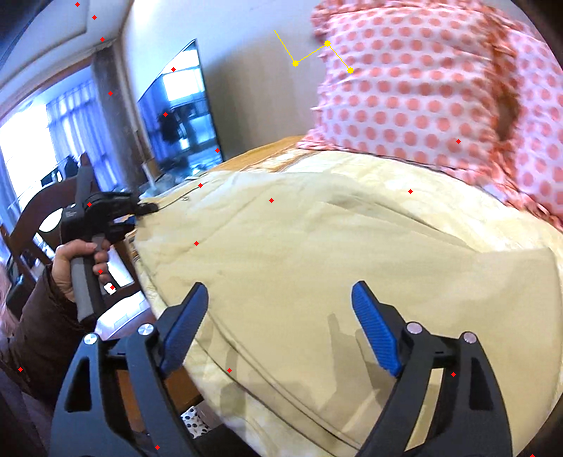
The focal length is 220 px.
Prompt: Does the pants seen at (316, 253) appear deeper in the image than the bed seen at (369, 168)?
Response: no

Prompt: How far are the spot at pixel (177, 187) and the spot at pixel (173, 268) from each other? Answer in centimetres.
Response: about 30.1 centimeters

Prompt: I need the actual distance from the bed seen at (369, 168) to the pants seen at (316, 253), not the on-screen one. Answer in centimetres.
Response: about 23.7 centimeters

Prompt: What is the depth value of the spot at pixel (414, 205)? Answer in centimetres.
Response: about 24.5 centimeters

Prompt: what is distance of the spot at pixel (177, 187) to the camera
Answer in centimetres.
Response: about 44.1 centimeters

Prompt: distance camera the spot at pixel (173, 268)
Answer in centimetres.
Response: about 20.4 centimeters

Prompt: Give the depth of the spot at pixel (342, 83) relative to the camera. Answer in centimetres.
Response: about 39.2 centimeters

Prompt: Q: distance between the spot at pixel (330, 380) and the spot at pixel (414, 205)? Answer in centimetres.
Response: about 23.5 centimeters

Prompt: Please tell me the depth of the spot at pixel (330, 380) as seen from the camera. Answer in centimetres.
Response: about 11.1 centimeters

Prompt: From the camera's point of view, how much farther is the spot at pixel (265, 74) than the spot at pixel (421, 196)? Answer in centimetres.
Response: about 37.3 centimeters

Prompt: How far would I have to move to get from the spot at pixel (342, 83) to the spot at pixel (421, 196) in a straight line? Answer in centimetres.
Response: about 31.9 centimeters

